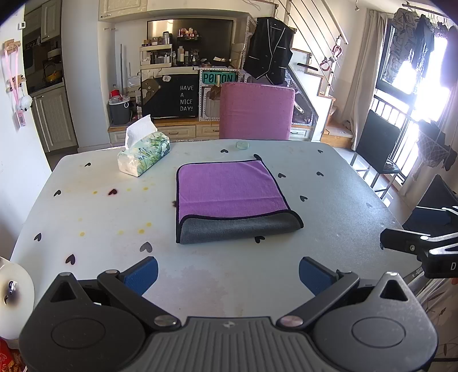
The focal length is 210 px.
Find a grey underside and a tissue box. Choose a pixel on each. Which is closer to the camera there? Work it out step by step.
Grey underside: pixel (196, 230), depth ≈ 45.6 cm
Tissue box: pixel (134, 160), depth ≈ 56.9 cm
Depths: 45.6 < 56.9
Closer: grey underside
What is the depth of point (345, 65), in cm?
216.6
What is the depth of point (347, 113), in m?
2.66
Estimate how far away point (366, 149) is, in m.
1.65
